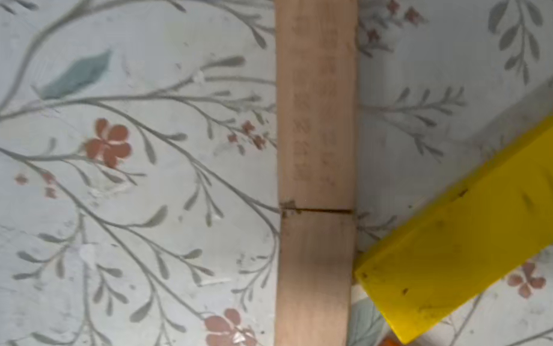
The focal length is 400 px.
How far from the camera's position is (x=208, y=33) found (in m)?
0.14

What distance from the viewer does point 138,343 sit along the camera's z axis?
0.520 feet

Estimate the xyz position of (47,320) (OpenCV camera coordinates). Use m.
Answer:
(-0.085, 0.053, 0.164)

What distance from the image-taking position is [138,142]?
0.497 ft

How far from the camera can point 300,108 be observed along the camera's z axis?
0.13 meters

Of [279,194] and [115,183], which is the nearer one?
[279,194]

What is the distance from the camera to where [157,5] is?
0.479ft

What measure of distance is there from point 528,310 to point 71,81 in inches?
6.93

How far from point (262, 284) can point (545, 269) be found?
10.2cm

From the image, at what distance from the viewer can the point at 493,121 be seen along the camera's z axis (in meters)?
0.13

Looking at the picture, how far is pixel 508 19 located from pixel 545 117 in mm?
32

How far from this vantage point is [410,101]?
133mm

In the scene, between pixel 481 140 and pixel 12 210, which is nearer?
pixel 481 140

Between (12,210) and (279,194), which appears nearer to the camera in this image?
(279,194)

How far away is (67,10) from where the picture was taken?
152 millimetres

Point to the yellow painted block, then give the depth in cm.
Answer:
(498,217), 11.7 cm

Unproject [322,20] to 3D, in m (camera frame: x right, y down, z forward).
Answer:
(0.014, -0.041, 0.123)
